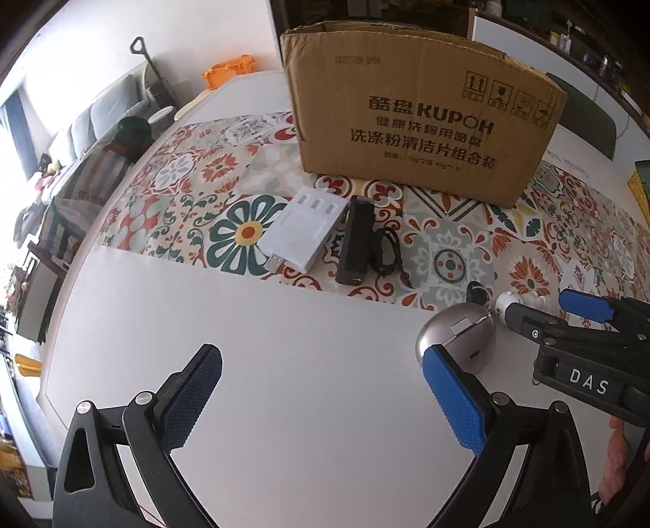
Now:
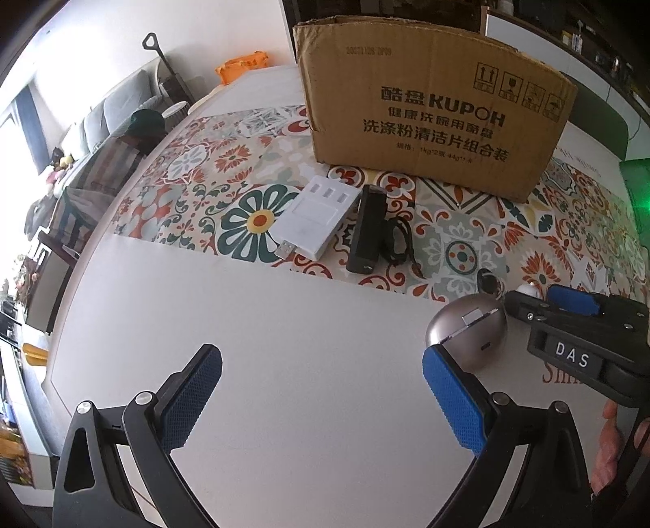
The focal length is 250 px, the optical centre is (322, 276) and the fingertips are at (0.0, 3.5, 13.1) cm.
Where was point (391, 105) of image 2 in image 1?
[379, 115]
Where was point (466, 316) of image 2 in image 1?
[455, 326]
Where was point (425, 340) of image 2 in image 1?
[415, 349]
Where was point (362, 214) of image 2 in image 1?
[350, 225]
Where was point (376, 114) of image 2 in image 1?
[364, 123]
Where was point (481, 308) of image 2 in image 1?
[470, 317]
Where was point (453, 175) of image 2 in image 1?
[440, 183]
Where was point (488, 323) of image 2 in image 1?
[477, 332]
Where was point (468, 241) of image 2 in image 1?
[456, 249]
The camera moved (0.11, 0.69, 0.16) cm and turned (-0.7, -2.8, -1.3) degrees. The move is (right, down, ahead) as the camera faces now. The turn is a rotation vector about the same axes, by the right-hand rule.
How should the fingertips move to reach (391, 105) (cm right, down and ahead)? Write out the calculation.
Same point in image 1: (379, 115)
Lens distortion: too large to triangulate
Depth by eye ≈ 16.2 cm
Right of the camera ≈ 5.6 cm
Down from the camera ≈ -13.8 cm
From the fingertips = (right, down, depth) - fingertips = (5.6, -13.8, 16.2) - (0.0, 3.5, 13.1) = (5.6, -17.3, 3.1) cm
Between the fingers? no
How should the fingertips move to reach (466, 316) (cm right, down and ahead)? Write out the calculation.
Same point in image 1: (455, 326)
Lens distortion: too large to triangulate
Depth by eye ≈ 13.5 cm
Right of the camera ≈ 9.0 cm
Down from the camera ≈ 2.5 cm
From the fingertips = (right, down, depth) - fingertips = (9.0, 2.5, 13.5) - (0.0, 3.5, 13.1) = (9.0, -1.0, 0.4) cm
Between the fingers? no
